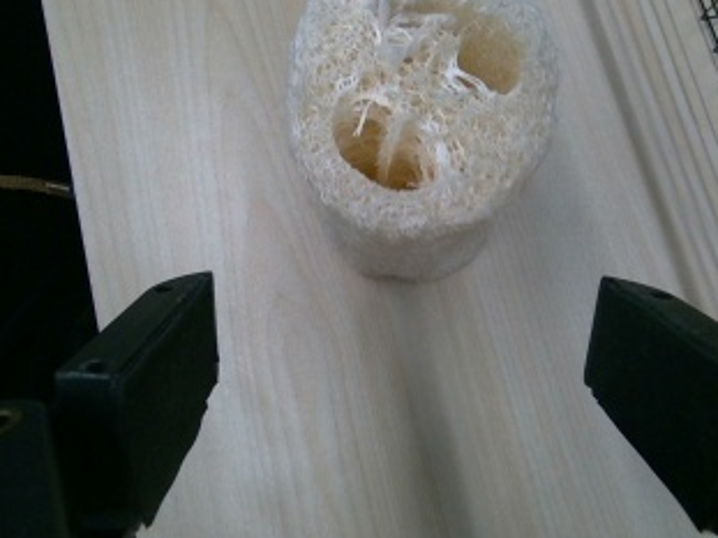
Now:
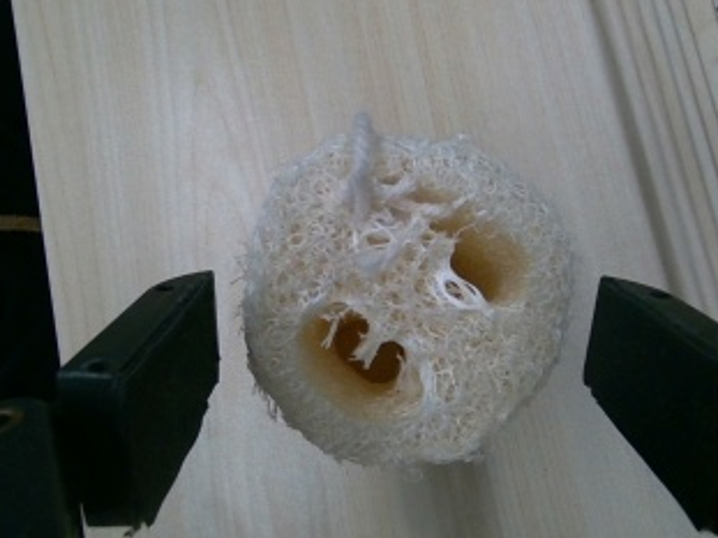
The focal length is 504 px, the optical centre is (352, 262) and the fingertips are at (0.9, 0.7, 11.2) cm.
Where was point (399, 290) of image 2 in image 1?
[416, 80]
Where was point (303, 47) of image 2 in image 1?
out of view
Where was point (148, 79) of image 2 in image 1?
[165, 7]
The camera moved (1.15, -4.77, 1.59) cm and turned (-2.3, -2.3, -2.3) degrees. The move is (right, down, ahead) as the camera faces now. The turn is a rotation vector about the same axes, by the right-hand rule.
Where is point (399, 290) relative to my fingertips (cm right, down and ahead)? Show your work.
Same point in image 1: (416, 80)
Lens distortion: small
Corrected for the turn = (416, 80) rotated by (2.3, 2.3, 2.3) degrees = (446, 59)
Disparity in y = 59 − 290 = -231 px
Pixels from centre = 59 − 262 = -203 px
Depth = (focal length × move down − pixels from centre × move ahead) ÷ disparity = (504 × (-4.77) − (-203) × 1.59) ÷ (-231) = (-2404.08 − (-322.77)) ÷ (-231) = -2081.31 ÷ (-231) = 9.0 cm
Right of the camera = (x − centre x) × depth ÷ focal length = (399 − 352) × 9.0 ÷ 504 = 0.8 cm
Down from the camera = (y − centre y) × depth ÷ focal length = (290 − 262) × 9.0 ÷ 504 = 0.5 cm
From the fingertips = (right, down, depth) − fingertips = (0.8, 0.5, 9.0) − (0.9, 0.7, 11.2) = (-0.1, -0.2, -2.2) cm
Between the fingers? yes
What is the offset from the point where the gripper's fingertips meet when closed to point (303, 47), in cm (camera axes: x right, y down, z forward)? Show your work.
Same point in image 1: out of view, so can't triangulate
Depth ≈ 18.0 cm
Right of the camera = (x − centre x) × depth ÷ focal length = (303 − 352) × 18.0 ÷ 504 = -1.8 cm
Down from the camera = (y − centre y) × depth ÷ focal length = (47 − 262) × 18.0 ÷ 504 = -7.7 cm
From the fingertips = (right, down, depth) − fingertips = (-1.8, -7.7, 18.0) − (0.9, 0.7, 11.2) = (-2.7, -8.4, 6.8) cm
Between the fingers? no
